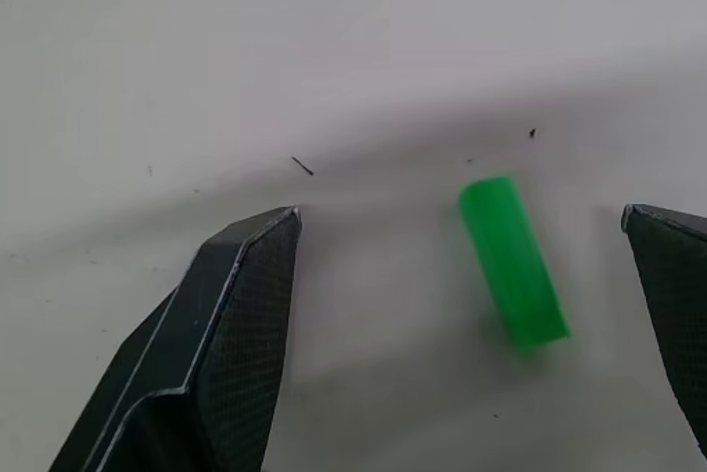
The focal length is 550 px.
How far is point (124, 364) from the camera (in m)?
0.061
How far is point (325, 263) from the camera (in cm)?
10.5
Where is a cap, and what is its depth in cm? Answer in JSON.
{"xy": [513, 260], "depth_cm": 10.6}
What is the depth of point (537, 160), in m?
0.120
